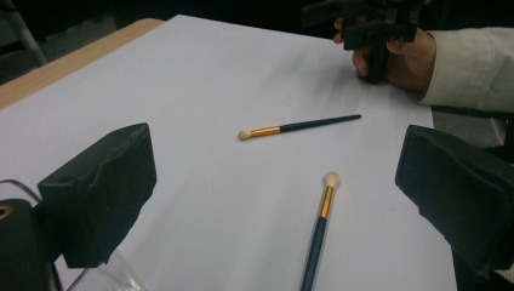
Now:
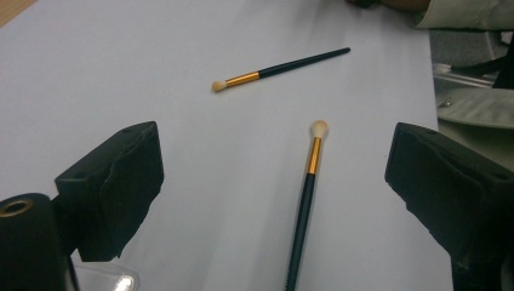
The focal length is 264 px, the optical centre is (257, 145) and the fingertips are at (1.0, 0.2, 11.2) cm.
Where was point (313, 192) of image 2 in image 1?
[324, 234]
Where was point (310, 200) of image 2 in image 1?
[321, 241]
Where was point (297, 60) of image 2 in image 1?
[315, 120]
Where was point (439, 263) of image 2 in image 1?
out of view
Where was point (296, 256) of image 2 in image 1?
out of view
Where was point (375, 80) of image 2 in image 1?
[383, 143]
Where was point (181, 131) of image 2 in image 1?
[206, 170]
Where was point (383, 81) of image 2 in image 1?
[391, 145]
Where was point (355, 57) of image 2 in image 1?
[366, 123]
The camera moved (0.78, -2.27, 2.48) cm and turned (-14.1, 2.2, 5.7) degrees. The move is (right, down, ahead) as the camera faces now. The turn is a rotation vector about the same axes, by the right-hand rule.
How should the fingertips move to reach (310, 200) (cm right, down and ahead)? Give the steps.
In image 1: (321, 241)
Lens distortion: small
With the camera's turn undone = (321, 241) rotated by (14.1, -2.2, -5.7) degrees = (313, 166)
Shift in y = 166 - 200 = -34 px
Pixels from centre = 166 - 145 = 21 px
Depth = (focal length · move down - pixels from centre · move ahead) / shift = (264 · (-2.27) - 21 · 2.48) / (-34) = (-599.28 - 52.08) / (-34) = -651.36 / (-34) = 19.2 cm
Right of the camera = (x - centre x) · depth / focal length = (310 - 257) · 19.2 / 264 = 3.9 cm
Down from the camera = (y - centre y) · depth / focal length = (200 - 145) · 19.2 / 264 = 4.0 cm
Offset = (right, down, depth) - fingertips = (3.9, 4.0, 19.2) - (1.0, 0.2, 11.2) = (2.9, 3.8, 8.0) cm
Would the fingertips close on that exact spot? no
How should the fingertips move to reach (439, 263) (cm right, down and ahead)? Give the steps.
In image 1: out of view, so can't triangulate
Depth by eye ≈ 17.6 cm
Right of the camera ≈ 12.3 cm
Down from the camera ≈ 8.0 cm
Offset = (right, down, depth) - fingertips = (12.3, 8.0, 17.6) - (1.0, 0.2, 11.2) = (11.3, 7.8, 6.4) cm
Would the fingertips close on that exact spot? no
